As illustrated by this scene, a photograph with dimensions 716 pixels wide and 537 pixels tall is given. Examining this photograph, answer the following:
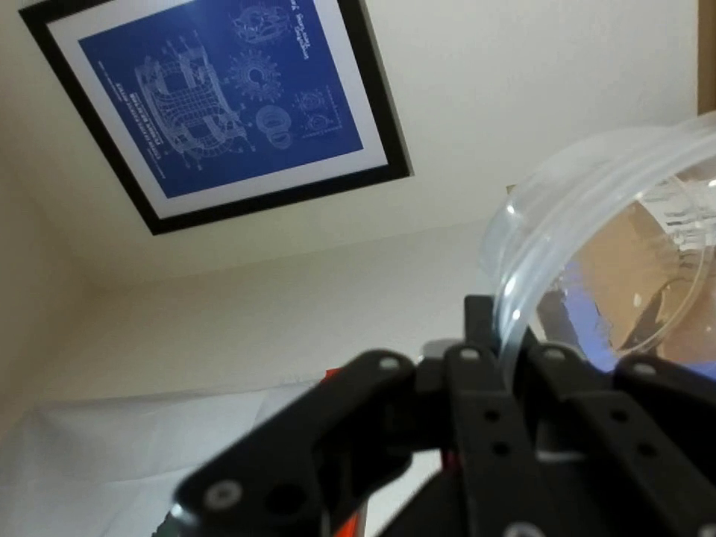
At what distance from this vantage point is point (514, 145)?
131.0 cm

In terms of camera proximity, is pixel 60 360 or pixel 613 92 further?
pixel 60 360

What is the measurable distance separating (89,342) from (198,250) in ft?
1.201

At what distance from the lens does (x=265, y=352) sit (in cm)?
119.5

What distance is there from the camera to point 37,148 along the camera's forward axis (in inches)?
58.47

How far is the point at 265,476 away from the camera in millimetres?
89

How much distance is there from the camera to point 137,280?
1.653 metres

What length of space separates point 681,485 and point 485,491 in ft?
0.091

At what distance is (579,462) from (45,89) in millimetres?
1605

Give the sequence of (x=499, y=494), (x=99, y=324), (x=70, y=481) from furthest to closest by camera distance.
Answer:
(x=99, y=324) > (x=70, y=481) > (x=499, y=494)

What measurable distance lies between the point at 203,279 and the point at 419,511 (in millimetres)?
1546

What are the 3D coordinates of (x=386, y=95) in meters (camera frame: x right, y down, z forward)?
(0.068, -0.407, 1.290)

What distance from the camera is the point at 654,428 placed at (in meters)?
0.092

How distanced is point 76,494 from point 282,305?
0.557m

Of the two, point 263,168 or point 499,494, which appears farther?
point 263,168

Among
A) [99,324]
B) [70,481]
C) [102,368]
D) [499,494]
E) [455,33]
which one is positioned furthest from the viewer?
[99,324]

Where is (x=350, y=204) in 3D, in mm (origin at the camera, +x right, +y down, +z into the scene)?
(-18, -168, 1441)

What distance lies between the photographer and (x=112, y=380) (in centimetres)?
128.8

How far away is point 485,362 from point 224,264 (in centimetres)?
150.8

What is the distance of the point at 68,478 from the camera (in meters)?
1.068

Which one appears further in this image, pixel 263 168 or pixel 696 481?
pixel 263 168

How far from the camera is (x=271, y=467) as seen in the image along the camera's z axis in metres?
0.091

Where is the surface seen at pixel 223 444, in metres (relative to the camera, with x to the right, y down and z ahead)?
(-0.244, 0.319, 1.008)
